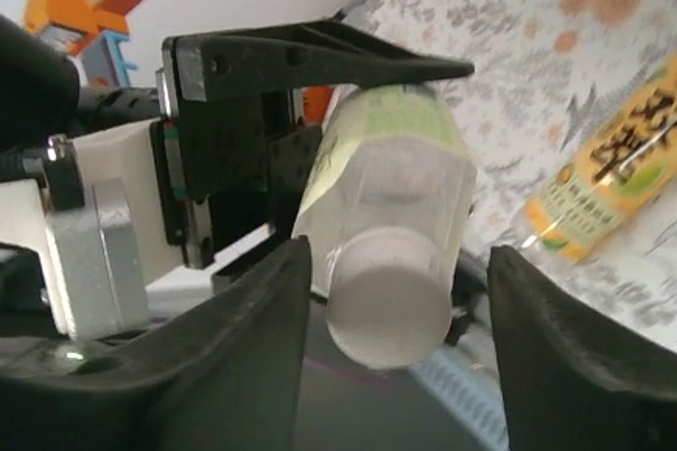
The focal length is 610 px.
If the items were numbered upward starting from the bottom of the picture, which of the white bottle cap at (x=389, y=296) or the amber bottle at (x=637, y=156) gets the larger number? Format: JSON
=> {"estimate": "the amber bottle"}
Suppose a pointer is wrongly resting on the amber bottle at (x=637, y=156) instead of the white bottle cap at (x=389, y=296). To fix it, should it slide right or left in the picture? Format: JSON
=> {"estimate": "left"}
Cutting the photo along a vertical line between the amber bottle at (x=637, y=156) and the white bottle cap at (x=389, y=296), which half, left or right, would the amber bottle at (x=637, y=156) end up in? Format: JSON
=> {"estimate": "right"}
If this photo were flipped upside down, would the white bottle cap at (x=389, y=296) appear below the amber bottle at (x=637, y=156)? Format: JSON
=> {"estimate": "no"}
